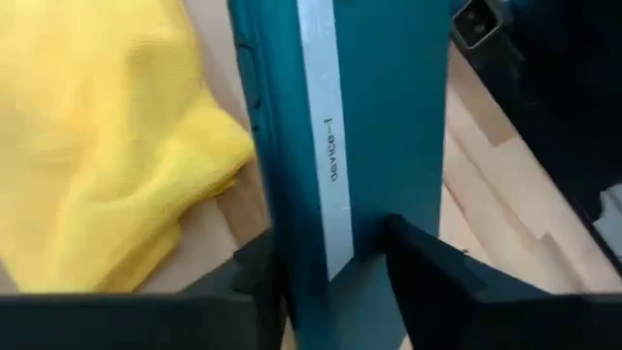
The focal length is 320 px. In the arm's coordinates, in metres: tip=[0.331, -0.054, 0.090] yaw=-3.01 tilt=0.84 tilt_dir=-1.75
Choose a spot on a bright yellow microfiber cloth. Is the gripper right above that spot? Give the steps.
Bright yellow microfiber cloth: at (123, 146)
Where the gripper would land: (342, 233)
Error right in the image ~ -0.099 m
Error up in the image ~ 0.067 m
Image right, in the arm's axes = (cos(yaw), sin(yaw)) = (cos(-3.01), sin(-3.01)) = (-0.991, -0.131)
Image up, in the arm's axes = (-sin(yaw), cos(yaw)) = (0.131, -0.991)
Move = error right * image right + error up * image up = -0.099 * (-0.991, -0.131) + 0.067 * (0.131, -0.991) = (0.107, -0.053) m
Goal = tip + move = (0.331, -0.054) + (0.107, -0.053) = (0.438, -0.107) m
Distance to move = sqrt(0.107**2 + (-0.053)**2) = 0.119 m
Lined up (within 0.02 m)? 0.119 >= 0.02, so no
